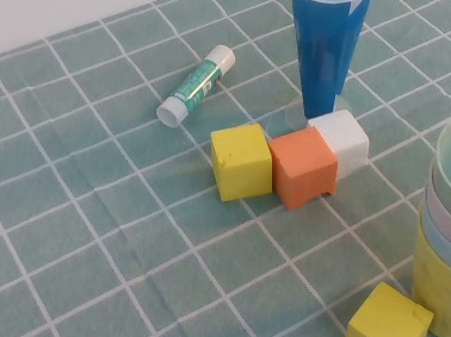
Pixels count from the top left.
With pixel x increasing to the right, is the image centre's x minus the white cube at (347, 139)'s x-coordinate positive or negative?
negative
If the image centre were the origin and the x-axis pointed left, would the white cube at (347, 139)'s x value be positive or negative?
negative
